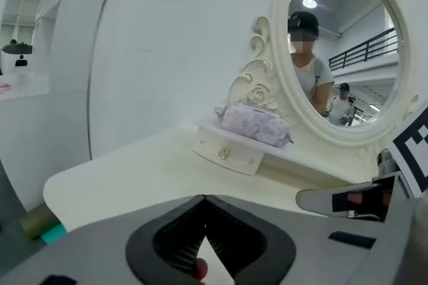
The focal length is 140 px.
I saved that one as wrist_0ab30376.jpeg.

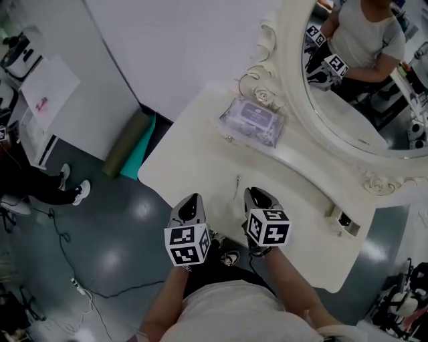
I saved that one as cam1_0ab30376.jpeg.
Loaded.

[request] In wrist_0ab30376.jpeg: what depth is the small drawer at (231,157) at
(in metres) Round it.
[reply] 0.32 m.
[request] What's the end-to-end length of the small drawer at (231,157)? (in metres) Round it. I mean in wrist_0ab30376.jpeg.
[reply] 0.16 m.
